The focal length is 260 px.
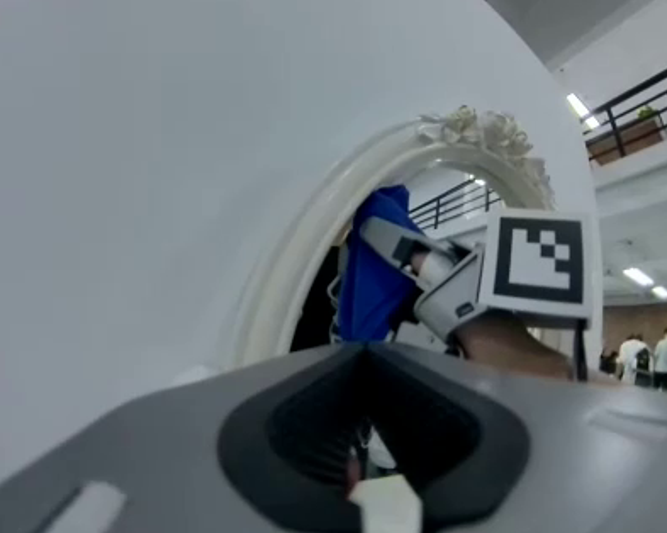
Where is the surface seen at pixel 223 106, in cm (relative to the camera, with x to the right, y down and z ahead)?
(-12.5, -16.9, 23.6)

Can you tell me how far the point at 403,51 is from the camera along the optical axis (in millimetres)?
311

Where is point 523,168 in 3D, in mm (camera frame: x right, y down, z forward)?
(292, -140, 311)

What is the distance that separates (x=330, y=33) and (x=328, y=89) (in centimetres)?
11.7

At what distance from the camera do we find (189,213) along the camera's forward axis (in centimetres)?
22.7

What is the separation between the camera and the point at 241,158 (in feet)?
0.79

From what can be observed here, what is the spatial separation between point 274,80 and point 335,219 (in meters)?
0.19

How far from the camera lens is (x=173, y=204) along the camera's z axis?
0.22 metres

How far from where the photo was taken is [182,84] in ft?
0.73

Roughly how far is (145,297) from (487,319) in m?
0.28

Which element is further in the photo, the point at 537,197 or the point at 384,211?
the point at 537,197

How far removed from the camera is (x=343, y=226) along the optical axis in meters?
0.24

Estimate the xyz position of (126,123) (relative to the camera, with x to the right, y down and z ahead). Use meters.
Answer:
(-0.227, -0.140, 0.209)

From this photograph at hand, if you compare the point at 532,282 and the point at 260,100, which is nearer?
the point at 532,282

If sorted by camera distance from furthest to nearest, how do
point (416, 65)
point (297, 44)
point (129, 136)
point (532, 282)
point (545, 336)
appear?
point (545, 336) → point (416, 65) → point (297, 44) → point (129, 136) → point (532, 282)

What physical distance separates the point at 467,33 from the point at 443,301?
63.7 centimetres

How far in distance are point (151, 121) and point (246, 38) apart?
16.3cm

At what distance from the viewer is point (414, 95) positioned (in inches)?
11.93

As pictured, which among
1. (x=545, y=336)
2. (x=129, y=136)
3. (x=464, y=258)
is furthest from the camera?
(x=545, y=336)

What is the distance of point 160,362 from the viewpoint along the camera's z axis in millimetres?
214

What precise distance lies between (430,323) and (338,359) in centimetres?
8.5

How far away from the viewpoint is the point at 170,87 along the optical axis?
219 millimetres

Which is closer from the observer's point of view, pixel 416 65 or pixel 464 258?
pixel 464 258
